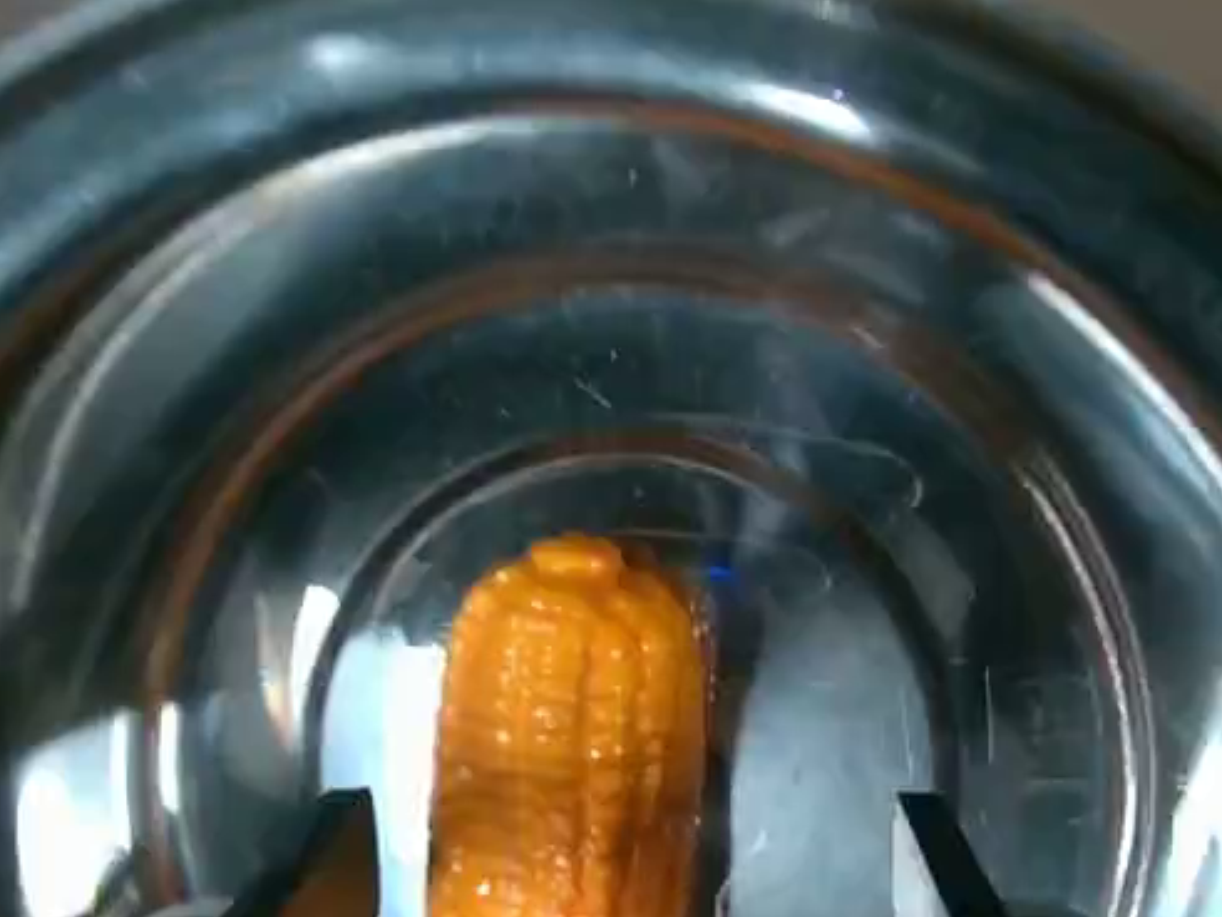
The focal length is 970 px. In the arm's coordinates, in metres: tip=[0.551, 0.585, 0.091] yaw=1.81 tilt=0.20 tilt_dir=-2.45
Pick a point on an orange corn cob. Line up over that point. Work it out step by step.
Orange corn cob: pixel (572, 734)
Going straight down, the gripper lands at: (641, 808)
Offset right in the picture ≈ -0.010 m
Offset up in the picture ≈ 0.013 m
Picture right, in the arm's axes = (cos(yaw), sin(yaw)) = (cos(1.81), sin(1.81)) = (-0.237, 0.972)
Picture up, in the arm's axes = (-sin(yaw), cos(yaw)) = (-0.972, -0.237)
Move = offset right · picture right + offset up · picture up = -0.010 · (-0.237, 0.972) + 0.013 · (-0.972, -0.237) = (-0.010, -0.013) m
Target = tip + move = (0.551, 0.585) + (-0.010, -0.013) = (0.541, 0.572) m
Length of the move = √((-0.010)² + (-0.013)²) = 0.016 m
Already lined up (within 0.02 m)? 0.016 < 0.02, so yes
